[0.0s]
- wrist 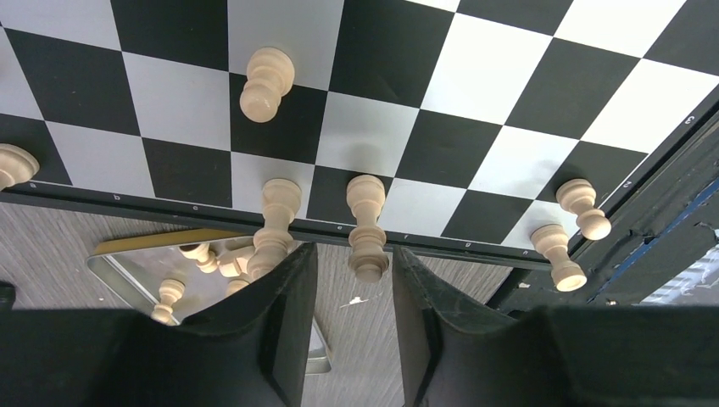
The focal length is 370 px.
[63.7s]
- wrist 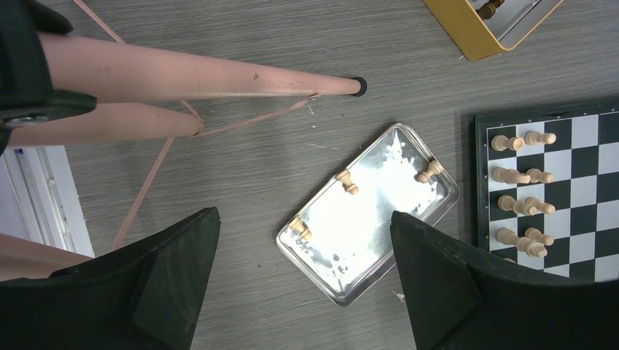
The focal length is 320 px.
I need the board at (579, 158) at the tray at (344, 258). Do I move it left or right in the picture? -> left
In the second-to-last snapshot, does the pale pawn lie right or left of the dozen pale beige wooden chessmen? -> right
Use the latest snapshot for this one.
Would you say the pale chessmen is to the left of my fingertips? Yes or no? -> no
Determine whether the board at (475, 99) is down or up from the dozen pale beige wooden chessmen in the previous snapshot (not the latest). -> up
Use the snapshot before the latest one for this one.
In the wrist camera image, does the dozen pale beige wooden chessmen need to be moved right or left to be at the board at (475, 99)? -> right
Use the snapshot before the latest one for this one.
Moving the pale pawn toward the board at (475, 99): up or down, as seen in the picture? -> up
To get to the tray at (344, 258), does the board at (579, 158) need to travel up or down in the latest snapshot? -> down
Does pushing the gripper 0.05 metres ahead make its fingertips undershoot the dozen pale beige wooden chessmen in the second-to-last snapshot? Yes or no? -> no
